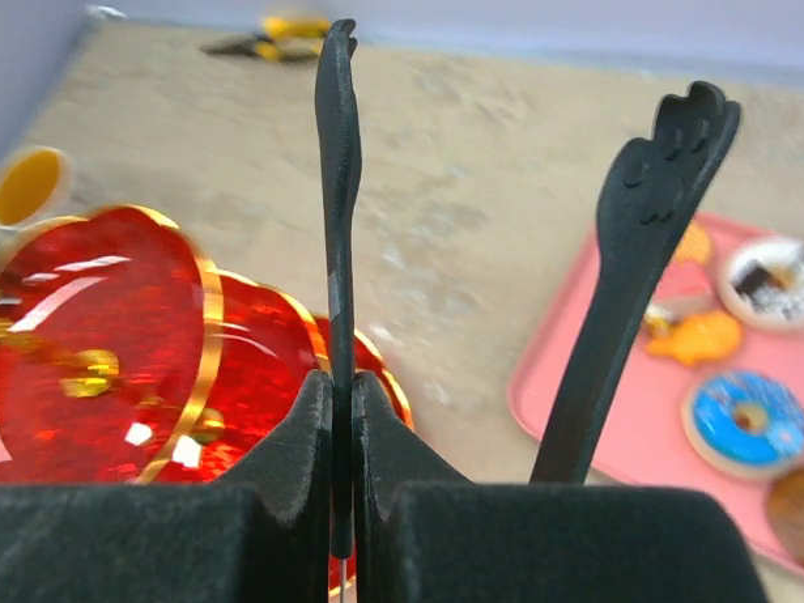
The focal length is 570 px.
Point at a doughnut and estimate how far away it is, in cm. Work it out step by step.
Position in the image: (744, 417)
Edges: (723, 471), (769, 378)
Size in the image = √((769 - 723)² + (471 - 378)²) = 104 px
Physical size ≈ 6.7 cm
Depth = focal length × physical size / size in the image = 570 × 6.7 / 104 = 36.7 cm
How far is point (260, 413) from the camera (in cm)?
26.9
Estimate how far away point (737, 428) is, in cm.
36.1
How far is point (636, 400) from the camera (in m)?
0.408
